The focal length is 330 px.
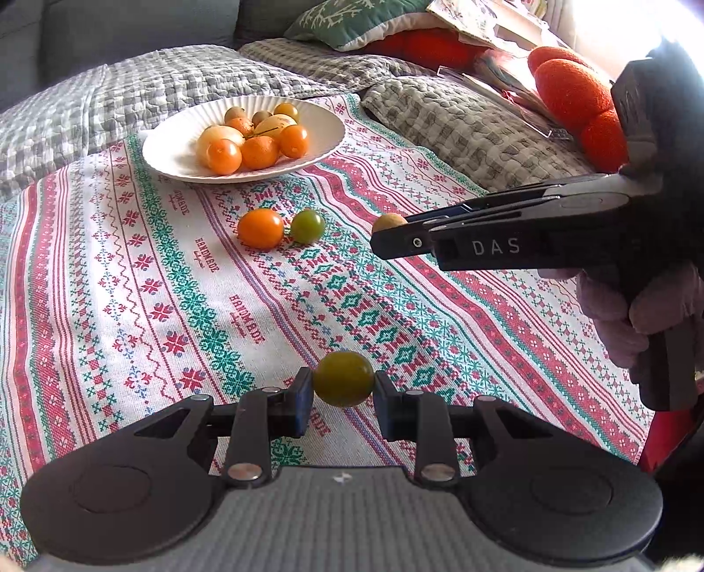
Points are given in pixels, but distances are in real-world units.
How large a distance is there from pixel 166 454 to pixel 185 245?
20.9cm

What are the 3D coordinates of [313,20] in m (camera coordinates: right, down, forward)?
(-0.062, -0.607, 0.511)

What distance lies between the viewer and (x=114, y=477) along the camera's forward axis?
49 mm

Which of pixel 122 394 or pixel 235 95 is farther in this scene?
pixel 235 95

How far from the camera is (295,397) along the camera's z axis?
108 mm

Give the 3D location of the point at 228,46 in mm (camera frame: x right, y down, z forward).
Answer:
(-310, -691, 651)

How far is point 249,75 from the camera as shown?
38.8 cm

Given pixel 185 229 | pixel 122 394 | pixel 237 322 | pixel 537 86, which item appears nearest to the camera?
pixel 122 394

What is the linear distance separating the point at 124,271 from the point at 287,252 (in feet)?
0.426

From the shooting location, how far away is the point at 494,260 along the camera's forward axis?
11.2 cm

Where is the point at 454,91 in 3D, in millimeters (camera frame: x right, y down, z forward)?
(175, -327, 415)

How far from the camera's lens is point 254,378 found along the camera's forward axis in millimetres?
179

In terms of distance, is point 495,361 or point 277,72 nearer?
point 495,361

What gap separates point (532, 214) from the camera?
10.0 centimetres

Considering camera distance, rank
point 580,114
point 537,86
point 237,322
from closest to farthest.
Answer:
point 237,322 → point 580,114 → point 537,86

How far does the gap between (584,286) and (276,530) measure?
0.540ft

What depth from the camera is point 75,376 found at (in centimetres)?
14.8

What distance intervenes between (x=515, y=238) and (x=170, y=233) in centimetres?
24.8

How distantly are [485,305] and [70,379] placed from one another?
293mm

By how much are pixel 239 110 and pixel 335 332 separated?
284 mm

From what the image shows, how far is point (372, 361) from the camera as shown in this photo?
19.4cm

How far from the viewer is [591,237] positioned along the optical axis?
0.083m

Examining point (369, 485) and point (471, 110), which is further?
point (471, 110)
